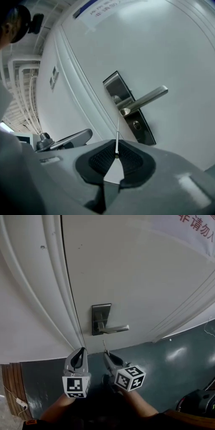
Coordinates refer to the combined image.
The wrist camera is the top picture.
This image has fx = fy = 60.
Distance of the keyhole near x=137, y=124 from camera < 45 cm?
yes
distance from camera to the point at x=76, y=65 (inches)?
10.4
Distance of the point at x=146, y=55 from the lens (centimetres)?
13.4
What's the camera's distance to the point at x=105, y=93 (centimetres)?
23.7
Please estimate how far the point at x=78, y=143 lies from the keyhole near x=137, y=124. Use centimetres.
18.7
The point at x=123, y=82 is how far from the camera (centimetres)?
18.8
